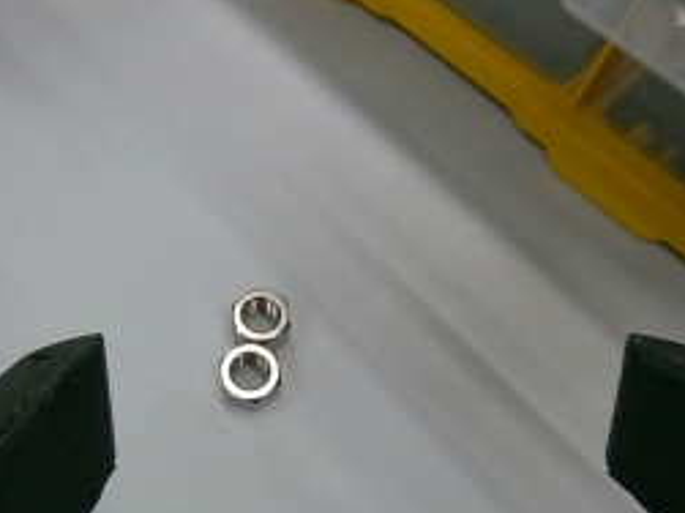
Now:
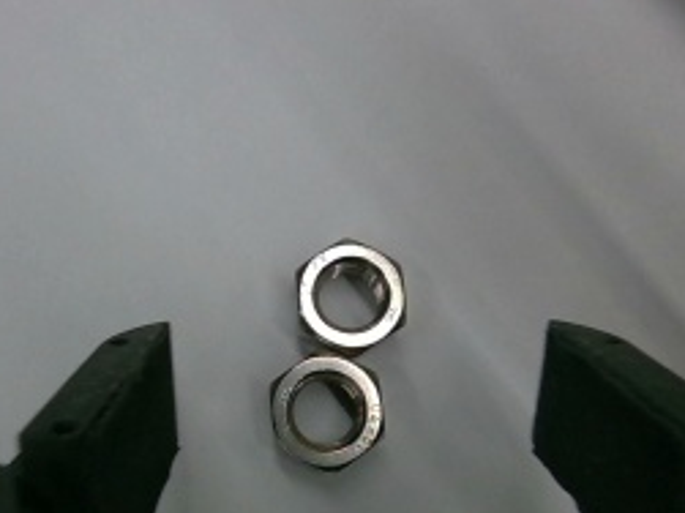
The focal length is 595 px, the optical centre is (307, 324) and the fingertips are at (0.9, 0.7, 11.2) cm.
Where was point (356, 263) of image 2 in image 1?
[262, 300]
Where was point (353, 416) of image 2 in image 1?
[265, 375]
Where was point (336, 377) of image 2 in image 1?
[255, 356]
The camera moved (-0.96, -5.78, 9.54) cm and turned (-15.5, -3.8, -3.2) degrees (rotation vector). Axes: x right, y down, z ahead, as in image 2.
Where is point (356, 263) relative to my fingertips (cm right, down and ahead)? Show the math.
In image 1: (262, 300)
Lens distortion: small
Without the rotation = (262, 300) rotated by (15.5, 3.8, 3.2) degrees = (307, 132)
Disparity in y = 132 - 263 = -131 px
Pixels from centre = 132 - 324 = -192 px
Depth = (focal length * move down - pixels from centre * move ahead) / disparity = (595 * (-5.78) - (-192) * 9.54) / (-131) = (-3439.1 - (-1831.68)) / (-131) = -1607.42 / (-131) = 12.3 cm
Right of the camera = (x - centre x) * depth / focal length = (356 - 307) * 12.3 / 595 = 1.0 cm
Down from the camera = (y - centre y) * depth / focal length = (263 - 324) * 12.3 / 595 = -1.3 cm
From the fingertips = (right, down, depth) - fingertips = (1.0, -1.3, 12.3) - (0.9, 0.7, 11.2) = (0.1, -2.0, 1.1) cm
Between the fingers? no
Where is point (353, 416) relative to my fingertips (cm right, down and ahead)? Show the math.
In image 1: (265, 375)
Lens distortion: small
Without the rotation = (265, 375) rotated by (15.5, 3.8, 3.2) degrees = (306, 211)
Disparity in y = 211 - 416 = -205 px
Pixels from centre = 211 - 324 = -113 px
Depth = (focal length * move down - pixels from centre * move ahead) / disparity = (595 * (-5.78) - (-113) * 9.54) / (-205) = (-3439.1 - (-1078.02)) / (-205) = -2361.08 / (-205) = 11.5 cm
Right of the camera = (x - centre x) * depth / focal length = (353 - 307) * 11.5 / 595 = 0.9 cm
Down from the camera = (y - centre y) * depth / focal length = (416 - 324) * 11.5 / 595 = 1.8 cm
From the fingertips = (right, down, depth) - fingertips = (0.9, 1.8, 11.5) - (0.9, 0.7, 11.2) = (0.0, 1.1, 0.3) cm
Between the fingers? maybe
